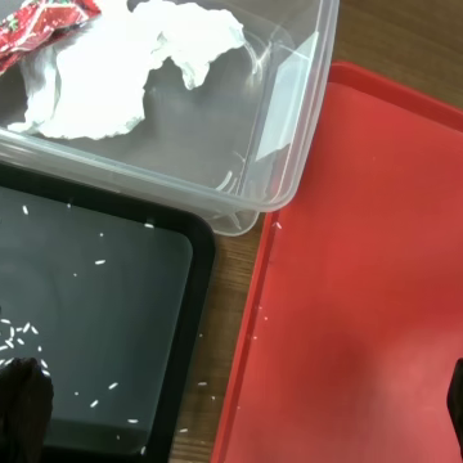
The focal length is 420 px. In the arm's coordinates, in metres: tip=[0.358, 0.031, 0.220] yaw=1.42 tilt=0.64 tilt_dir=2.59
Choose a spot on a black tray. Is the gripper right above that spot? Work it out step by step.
Black tray: pixel (113, 315)
Spot straight below the gripper: (164, 314)
Error right in the image ~ -0.036 m
Error up in the image ~ -0.001 m
Image right, in the arm's axes = (cos(yaw), sin(yaw)) = (cos(1.42), sin(1.42)) = (0.150, 0.989)
Image up, in the arm's axes = (-sin(yaw), cos(yaw)) = (-0.989, 0.150)
Move = error right * image right + error up * image up = -0.036 * (0.150, 0.989) + (-0.001) * (-0.989, 0.150) = (-0.004, -0.036) m
New position = tip + move = (0.358, 0.031) + (-0.004, -0.036) = (0.354, -0.005) m
Distance to move = sqrt((-0.004)**2 + (-0.036)**2) = 0.036 m
Lined up (within 0.02 m)? 0.036 >= 0.02, so no
